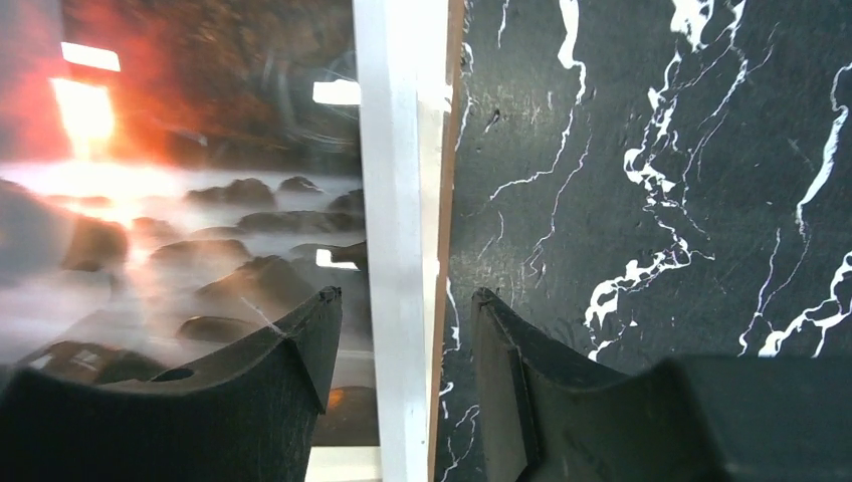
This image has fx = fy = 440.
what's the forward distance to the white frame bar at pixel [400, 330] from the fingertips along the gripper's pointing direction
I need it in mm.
21
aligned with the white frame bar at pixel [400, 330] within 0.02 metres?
no
